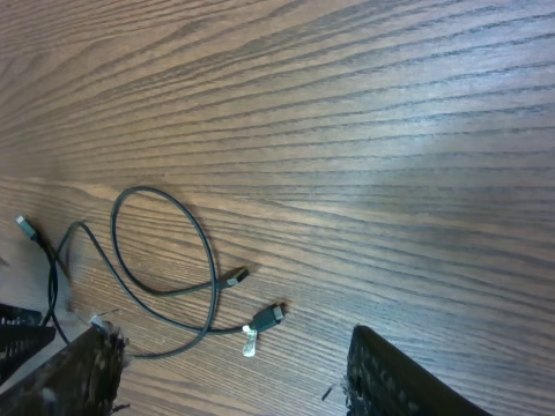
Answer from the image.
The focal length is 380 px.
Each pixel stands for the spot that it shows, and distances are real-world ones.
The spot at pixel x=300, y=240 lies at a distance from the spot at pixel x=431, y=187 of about 8.4 cm.
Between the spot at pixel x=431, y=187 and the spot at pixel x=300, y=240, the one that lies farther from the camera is the spot at pixel x=300, y=240.
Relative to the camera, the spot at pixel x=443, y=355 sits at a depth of 22.1 cm.
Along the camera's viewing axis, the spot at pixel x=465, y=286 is 20.9 cm out.
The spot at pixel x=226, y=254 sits 27.4 cm from the camera.
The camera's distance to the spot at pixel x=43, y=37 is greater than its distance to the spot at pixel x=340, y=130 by 10.0 cm.
